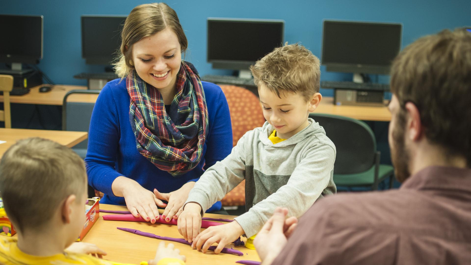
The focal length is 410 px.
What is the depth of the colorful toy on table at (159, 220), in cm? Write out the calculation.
Edges: (102, 215), (220, 224)
Actual span ~ 32.8 cm
Apparent span = sqrt((220 - 102)**2 + (224 - 215)**2) = 118 px
Depth = focal length * actual span / apparent span = 410 * 32.8 / 118 = 114.0 cm
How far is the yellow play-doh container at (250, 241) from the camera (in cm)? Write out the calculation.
Edges: (254, 234), (254, 249)
Actual span ~ 3.6 cm
Apparent span = 249 - 234 = 15 px
Depth = focal length * actual span / apparent span = 410 * 3.6 / 15 = 98.4 cm
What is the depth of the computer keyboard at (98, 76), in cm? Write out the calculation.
Edges: (73, 76), (118, 76)
Actual span ~ 38.1 cm
Apparent span = 118 - 73 = 45 px
Depth = focal length * actual span / apparent span = 410 * 38.1 / 45 = 347.1 cm
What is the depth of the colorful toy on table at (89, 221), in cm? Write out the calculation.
Edges: (92, 198), (81, 240)
Actual span ~ 11.7 cm
Apparent span = sqrt((92 - 81)**2 + (240 - 198)**2) = 43 px
Depth = focal length * actual span / apparent span = 410 * 11.7 / 43 = 111.6 cm
